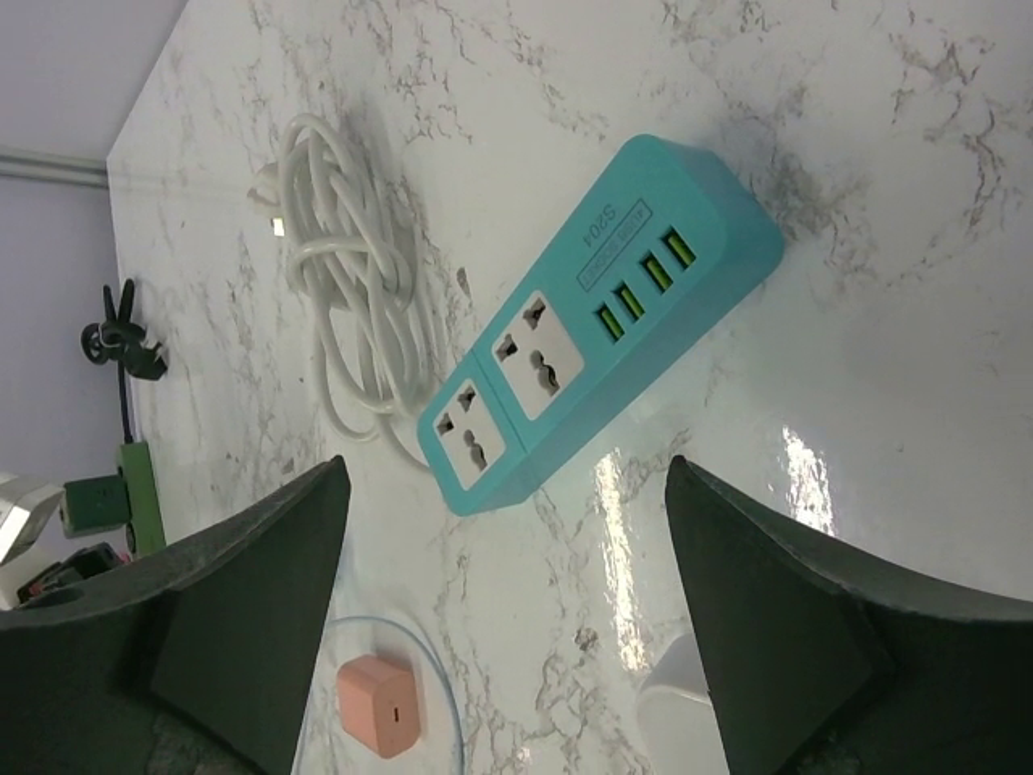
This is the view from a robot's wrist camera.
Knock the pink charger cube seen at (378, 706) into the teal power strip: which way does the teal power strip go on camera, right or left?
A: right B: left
A

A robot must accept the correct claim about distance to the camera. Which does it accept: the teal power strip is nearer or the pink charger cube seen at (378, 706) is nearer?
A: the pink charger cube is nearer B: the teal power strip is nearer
B

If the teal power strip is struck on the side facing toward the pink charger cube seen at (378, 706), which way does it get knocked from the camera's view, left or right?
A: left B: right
B

